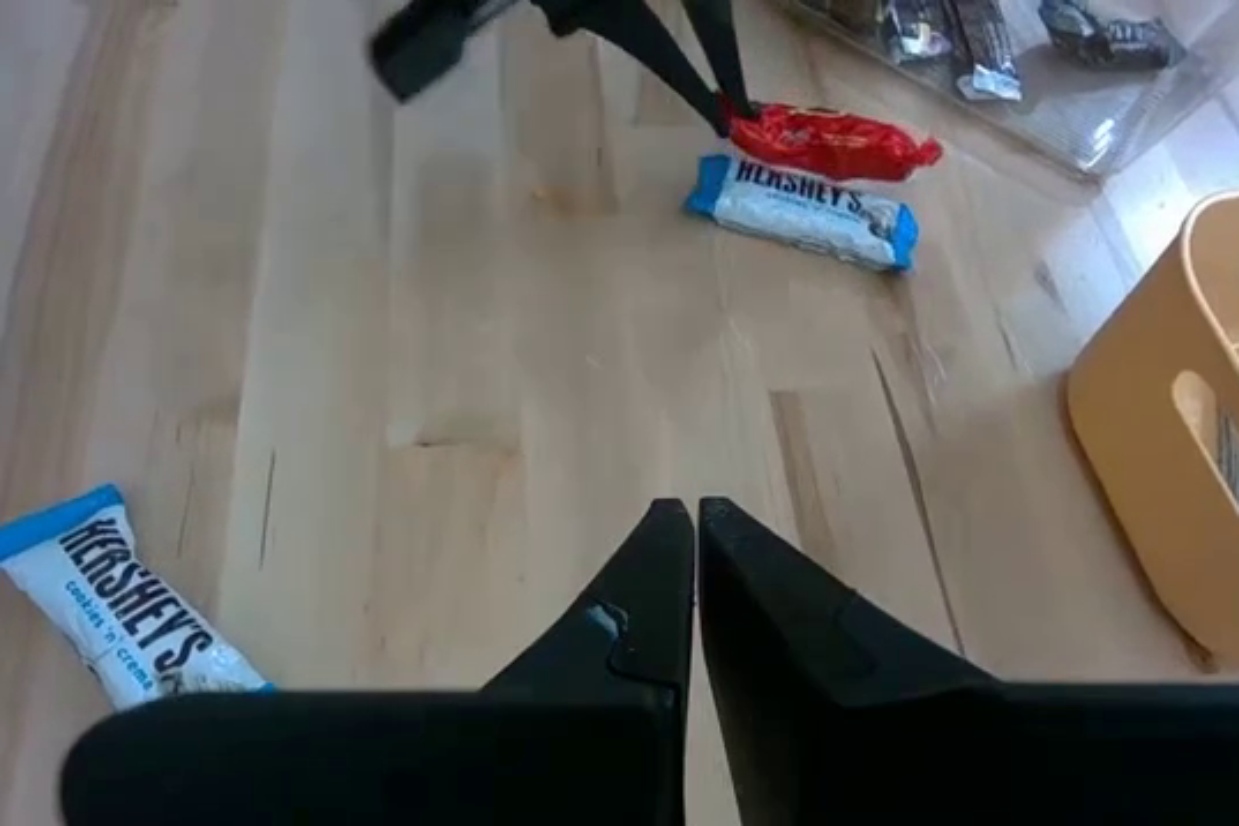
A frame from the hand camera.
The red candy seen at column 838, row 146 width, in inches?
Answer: It measures about 0.9 in.
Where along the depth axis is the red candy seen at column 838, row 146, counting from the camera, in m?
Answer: About 0.280 m.
